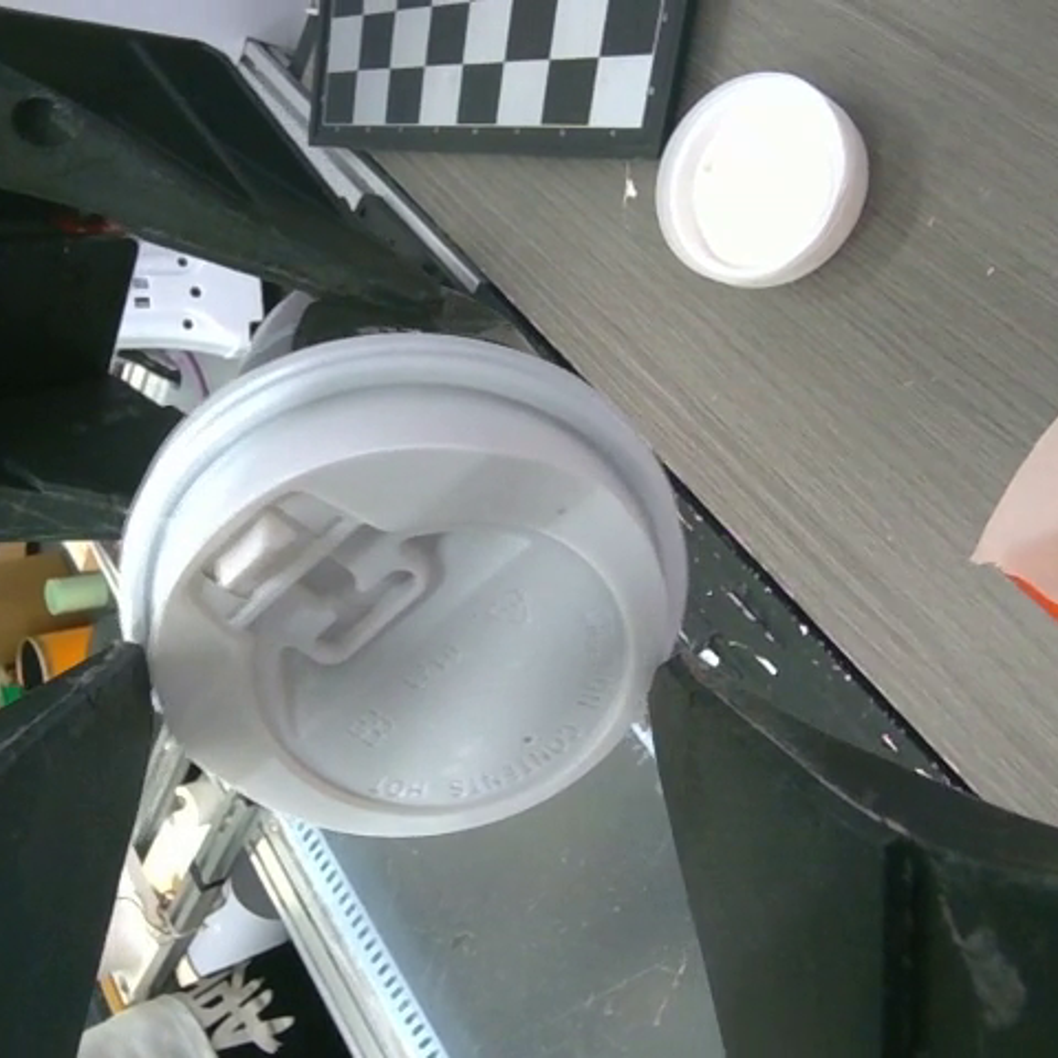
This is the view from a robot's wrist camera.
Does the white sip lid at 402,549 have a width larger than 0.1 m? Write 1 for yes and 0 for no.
0

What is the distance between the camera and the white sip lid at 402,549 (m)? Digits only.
0.131

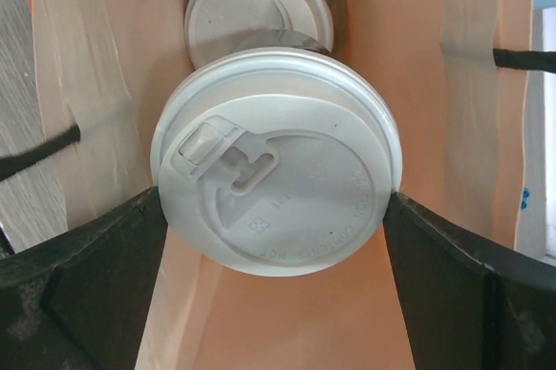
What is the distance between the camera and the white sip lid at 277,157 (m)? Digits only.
0.131

